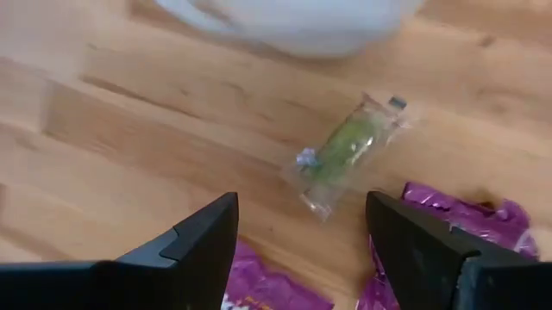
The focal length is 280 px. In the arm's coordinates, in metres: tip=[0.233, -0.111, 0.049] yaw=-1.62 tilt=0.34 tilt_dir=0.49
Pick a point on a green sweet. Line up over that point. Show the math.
Green sweet: at (346, 151)
Going straight down, the gripper lands at: (316, 179)
Gap right in the picture ≈ 0.017 m
Gap up in the picture ≈ 0.017 m
Picture right, in the arm's axes = (cos(yaw), sin(yaw)) = (cos(-1.62), sin(-1.62)) = (-0.049, -0.999)
Picture up, in the arm's axes = (-sin(yaw), cos(yaw)) = (0.999, -0.049)
Move = gap right · picture right + gap up · picture up = 0.017 · (-0.049, -0.999) + 0.017 · (0.999, -0.049) = (0.016, -0.018) m
Goal = tip + move = (0.233, -0.111) + (0.016, -0.018) = (0.249, -0.129) m
Length of the move = √(0.016² + (-0.018)²) = 0.024 m
Already lined up (within 0.02 m)? 0.024 ≥ 0.02, so no
